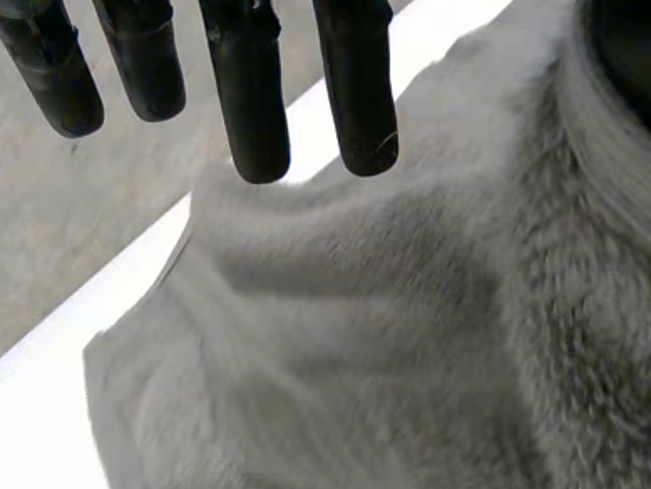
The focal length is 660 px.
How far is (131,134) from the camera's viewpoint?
0.650 meters

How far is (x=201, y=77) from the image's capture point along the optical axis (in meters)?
0.664

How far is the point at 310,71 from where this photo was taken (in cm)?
70.4

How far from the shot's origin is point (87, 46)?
2.046ft

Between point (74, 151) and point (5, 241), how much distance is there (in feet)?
0.347

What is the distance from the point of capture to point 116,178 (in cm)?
65.1

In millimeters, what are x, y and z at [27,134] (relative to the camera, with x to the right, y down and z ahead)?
(-270, -98, 618)

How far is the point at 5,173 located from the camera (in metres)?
0.616

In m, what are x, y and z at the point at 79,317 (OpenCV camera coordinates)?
(-0.211, 0.063, 0.568)

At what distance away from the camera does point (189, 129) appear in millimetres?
669

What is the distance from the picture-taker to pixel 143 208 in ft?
2.180

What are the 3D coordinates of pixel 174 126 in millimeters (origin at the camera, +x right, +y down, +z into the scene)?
(-147, -114, 663)

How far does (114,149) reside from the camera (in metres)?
0.647
